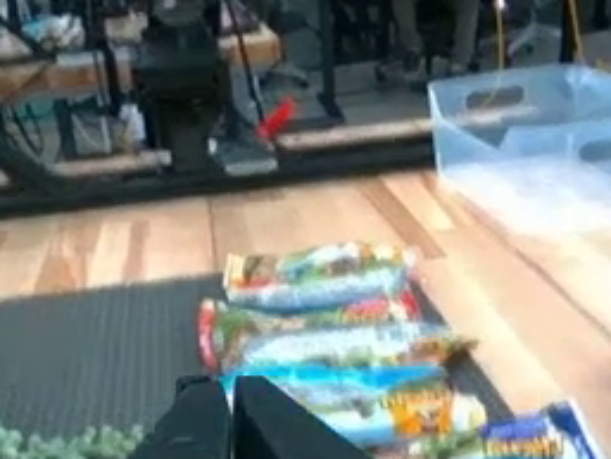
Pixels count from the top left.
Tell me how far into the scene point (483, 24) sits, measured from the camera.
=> 5.13 metres
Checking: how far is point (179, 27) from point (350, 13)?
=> 4.45 metres
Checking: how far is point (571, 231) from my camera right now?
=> 0.61 metres
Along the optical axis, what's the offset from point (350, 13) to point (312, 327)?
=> -4.53 metres
